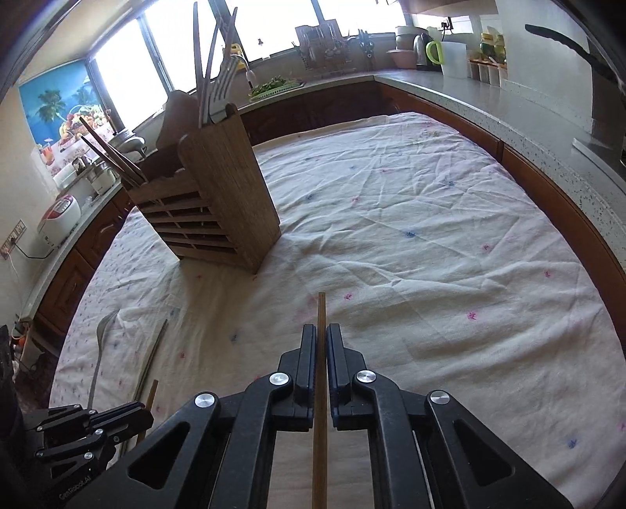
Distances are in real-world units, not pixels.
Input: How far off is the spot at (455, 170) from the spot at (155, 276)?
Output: approx. 40.8 centimeters
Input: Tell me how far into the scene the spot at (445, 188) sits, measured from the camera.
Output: approx. 22.9 centimeters
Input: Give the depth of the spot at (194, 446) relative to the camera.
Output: approx. 4.6 centimeters
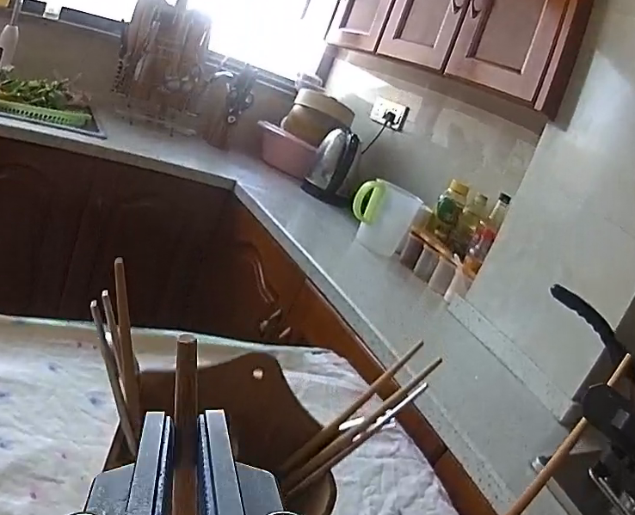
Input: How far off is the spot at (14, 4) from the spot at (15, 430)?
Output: approx. 144.8 centimeters
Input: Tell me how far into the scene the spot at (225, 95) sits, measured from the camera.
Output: approx. 163.3 centimeters
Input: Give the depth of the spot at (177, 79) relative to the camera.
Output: approx. 151.2 centimeters
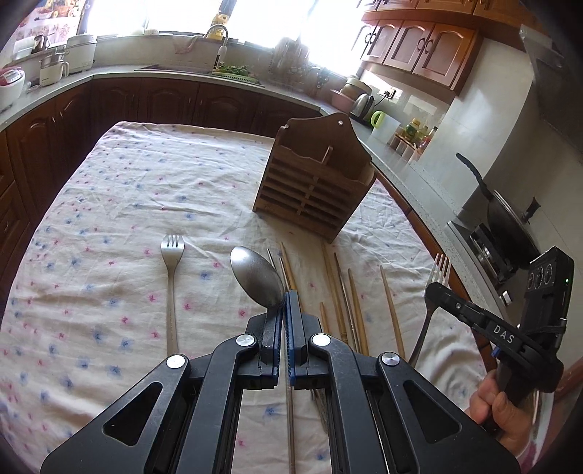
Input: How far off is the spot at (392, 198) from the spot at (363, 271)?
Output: approx. 44.3 centimeters
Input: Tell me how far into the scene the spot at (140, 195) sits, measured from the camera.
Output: approx. 28.3 centimeters
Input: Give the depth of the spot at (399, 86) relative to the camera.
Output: approx. 119.3 centimeters
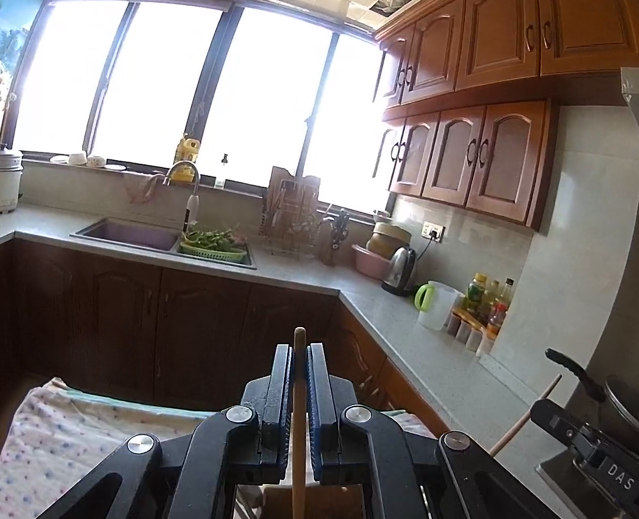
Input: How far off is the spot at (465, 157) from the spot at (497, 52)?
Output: approx. 42.9 centimeters
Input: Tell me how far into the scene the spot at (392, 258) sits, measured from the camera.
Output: approx. 150.4 centimeters
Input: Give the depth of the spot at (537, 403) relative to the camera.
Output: approx. 17.4 centimeters
